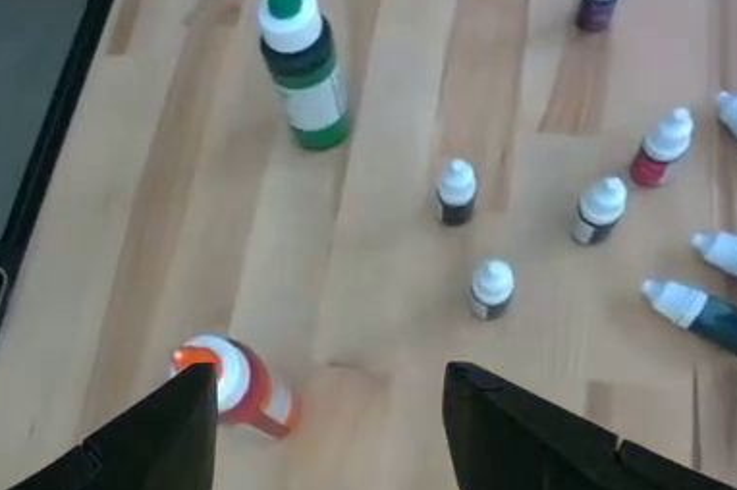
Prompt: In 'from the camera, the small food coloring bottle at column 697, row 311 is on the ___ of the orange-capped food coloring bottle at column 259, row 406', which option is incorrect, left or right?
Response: Left

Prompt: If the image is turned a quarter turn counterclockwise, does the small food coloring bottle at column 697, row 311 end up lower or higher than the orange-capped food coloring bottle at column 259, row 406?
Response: Higher

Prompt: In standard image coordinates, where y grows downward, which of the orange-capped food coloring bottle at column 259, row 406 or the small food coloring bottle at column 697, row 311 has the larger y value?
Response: The orange-capped food coloring bottle

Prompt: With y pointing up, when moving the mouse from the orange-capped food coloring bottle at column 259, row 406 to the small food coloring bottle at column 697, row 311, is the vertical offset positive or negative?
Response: Positive

